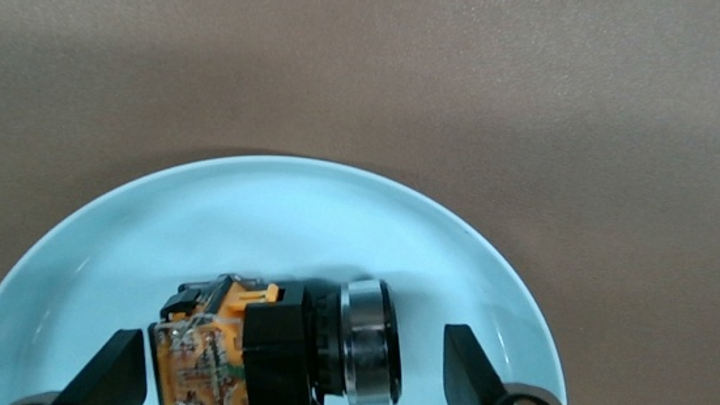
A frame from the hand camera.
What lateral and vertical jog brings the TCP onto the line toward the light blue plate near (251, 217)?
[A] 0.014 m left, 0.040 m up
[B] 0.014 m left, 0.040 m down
A

